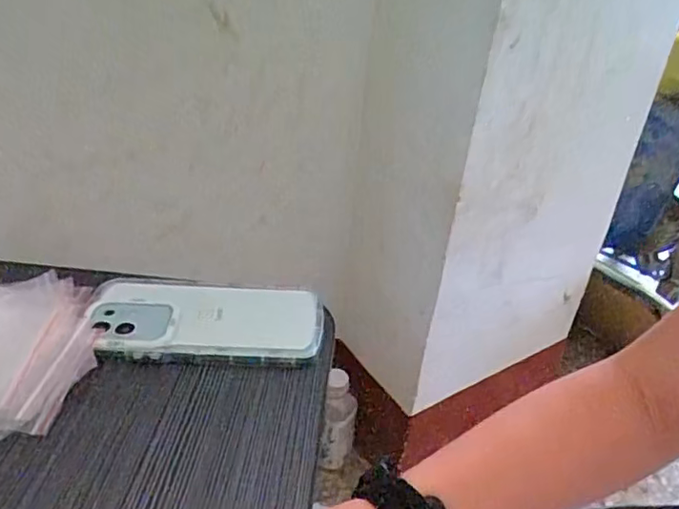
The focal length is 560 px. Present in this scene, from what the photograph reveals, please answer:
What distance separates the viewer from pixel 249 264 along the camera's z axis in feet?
2.320

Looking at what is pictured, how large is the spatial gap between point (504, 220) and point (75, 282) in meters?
0.476

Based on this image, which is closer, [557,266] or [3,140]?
[3,140]

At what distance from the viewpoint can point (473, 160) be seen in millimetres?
605

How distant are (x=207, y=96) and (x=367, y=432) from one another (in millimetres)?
529

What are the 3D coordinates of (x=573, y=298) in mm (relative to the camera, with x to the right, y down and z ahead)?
(358, 68, 858)

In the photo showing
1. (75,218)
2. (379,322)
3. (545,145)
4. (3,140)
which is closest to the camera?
(3,140)

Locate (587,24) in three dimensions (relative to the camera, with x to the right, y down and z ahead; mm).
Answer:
(263, -244, 595)

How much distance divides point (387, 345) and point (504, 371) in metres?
0.242

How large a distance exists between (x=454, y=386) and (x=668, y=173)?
2.057ft

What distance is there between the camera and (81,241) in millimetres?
571

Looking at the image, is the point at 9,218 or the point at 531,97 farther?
the point at 531,97

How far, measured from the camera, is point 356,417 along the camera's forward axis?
0.823m

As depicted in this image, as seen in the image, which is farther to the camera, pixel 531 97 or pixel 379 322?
pixel 379 322

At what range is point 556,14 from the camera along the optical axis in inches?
21.94

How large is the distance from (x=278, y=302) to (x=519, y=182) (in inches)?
14.40

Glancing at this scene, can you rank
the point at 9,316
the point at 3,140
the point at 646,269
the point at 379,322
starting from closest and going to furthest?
the point at 9,316 → the point at 3,140 → the point at 379,322 → the point at 646,269

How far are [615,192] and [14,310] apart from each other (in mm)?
735

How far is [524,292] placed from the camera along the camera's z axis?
2.539 ft

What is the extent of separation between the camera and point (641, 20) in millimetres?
640

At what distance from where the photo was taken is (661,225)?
1.143m

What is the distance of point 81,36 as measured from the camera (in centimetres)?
47.7

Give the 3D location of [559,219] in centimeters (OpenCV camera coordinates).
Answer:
(29.0, -4.6, 74.1)
